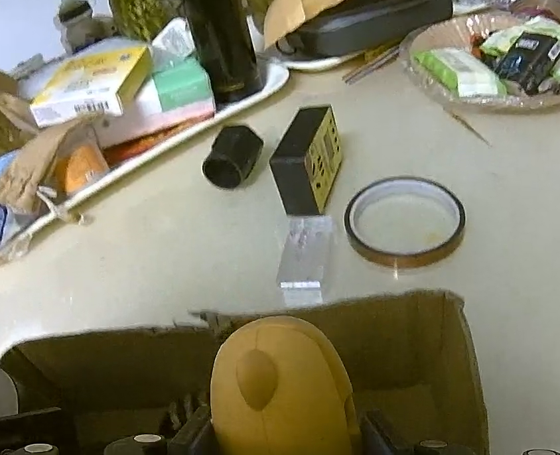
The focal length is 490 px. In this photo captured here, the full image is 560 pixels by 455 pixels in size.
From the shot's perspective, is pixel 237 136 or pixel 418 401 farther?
pixel 237 136

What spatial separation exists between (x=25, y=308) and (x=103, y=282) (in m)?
0.080

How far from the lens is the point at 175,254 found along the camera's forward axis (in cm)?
38.9

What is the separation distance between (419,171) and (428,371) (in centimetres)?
21.0

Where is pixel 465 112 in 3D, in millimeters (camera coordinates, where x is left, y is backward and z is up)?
(-179, -455, 117)

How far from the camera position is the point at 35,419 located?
0.149 m

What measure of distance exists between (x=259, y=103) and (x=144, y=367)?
386 mm

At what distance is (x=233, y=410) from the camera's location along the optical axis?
0.373 feet

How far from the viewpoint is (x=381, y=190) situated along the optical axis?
382mm

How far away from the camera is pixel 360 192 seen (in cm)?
37.8

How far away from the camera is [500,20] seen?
1.842 feet

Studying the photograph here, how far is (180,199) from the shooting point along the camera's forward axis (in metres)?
0.446

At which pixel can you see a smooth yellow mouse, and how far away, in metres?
[288,438], 0.107 metres

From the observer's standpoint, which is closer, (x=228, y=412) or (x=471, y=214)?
(x=228, y=412)

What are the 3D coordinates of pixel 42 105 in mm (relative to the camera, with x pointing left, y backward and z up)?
(250, -476, 137)

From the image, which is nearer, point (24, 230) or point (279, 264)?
point (279, 264)

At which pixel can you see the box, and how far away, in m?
(464, 372), 0.177 m

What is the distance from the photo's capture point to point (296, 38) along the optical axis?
604 mm

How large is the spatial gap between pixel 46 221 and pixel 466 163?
1.342ft
